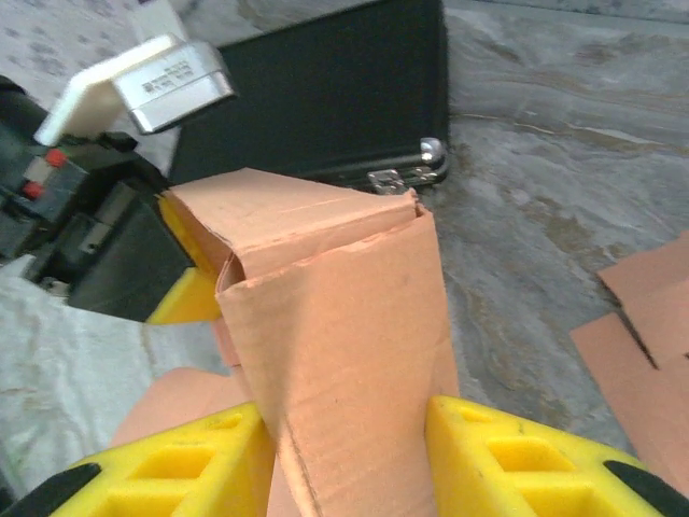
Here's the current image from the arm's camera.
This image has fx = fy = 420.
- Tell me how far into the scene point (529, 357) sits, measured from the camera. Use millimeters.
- About 317 millimeters.
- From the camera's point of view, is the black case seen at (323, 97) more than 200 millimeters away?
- Yes.
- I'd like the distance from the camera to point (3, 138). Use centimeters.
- About 16 centimeters.
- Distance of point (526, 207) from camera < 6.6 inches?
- No.
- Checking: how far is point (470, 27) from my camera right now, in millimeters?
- About 456 millimeters.
